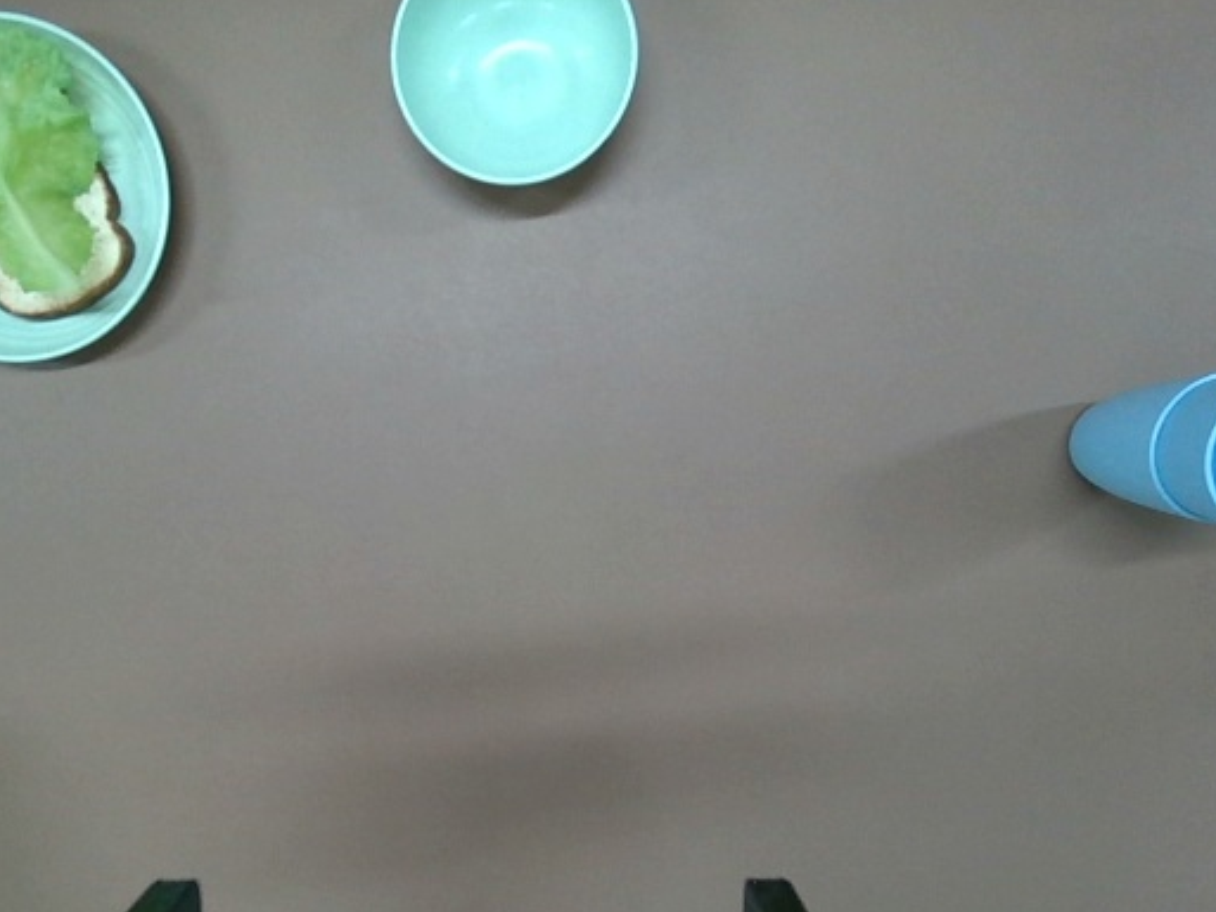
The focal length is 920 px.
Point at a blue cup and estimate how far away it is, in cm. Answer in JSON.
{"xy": [1112, 441], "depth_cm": 51.7}
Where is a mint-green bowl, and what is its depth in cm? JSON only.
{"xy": [513, 67], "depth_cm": 53.8}
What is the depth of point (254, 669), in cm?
61.1
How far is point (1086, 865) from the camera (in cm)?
61.5
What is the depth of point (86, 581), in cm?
60.5
